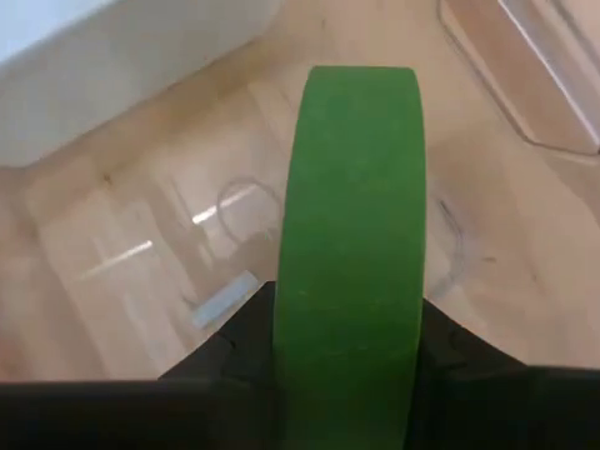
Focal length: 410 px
Measured from the camera, the spot at pixel 335,135 is eight centimetres away.
Looking at the spot at pixel 256,311 and the spot at pixel 56,69, the one further back is the spot at pixel 56,69.
Measured point to point, the spot at pixel 150,230 and the spot at pixel 56,69 are nine centimetres apart.
The camera sees the spot at pixel 224,320 at a depth of twenty centimetres.
Of the spot at pixel 421,425 and the spot at pixel 501,90, the camera is closer to the spot at pixel 421,425.
From where the picture was taken, the spot at pixel 150,230 is about twenty centimetres away.
In the real scene, the spot at pixel 224,320 and the spot at pixel 256,311 are separated by twelve centimetres, point to point.
Taking depth into account, the spot at pixel 501,90 and the spot at pixel 335,135 are seventeen centimetres apart.
